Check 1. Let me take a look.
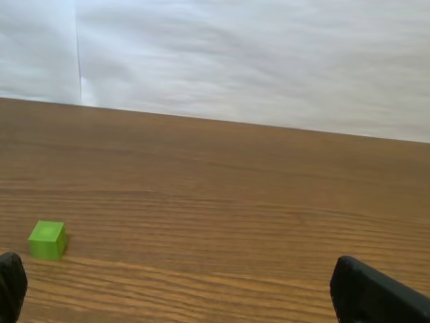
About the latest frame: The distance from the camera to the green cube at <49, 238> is 11.8 inches.
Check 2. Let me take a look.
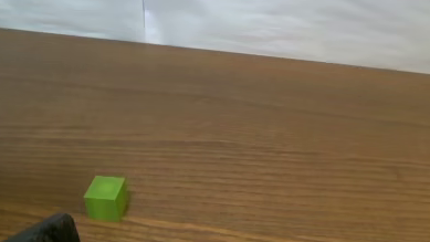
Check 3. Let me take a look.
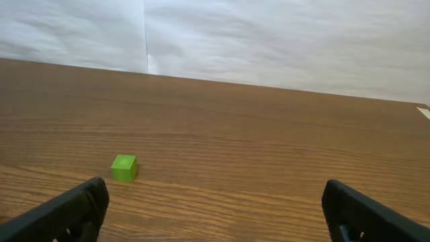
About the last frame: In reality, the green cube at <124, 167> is 1.4 inches wide.
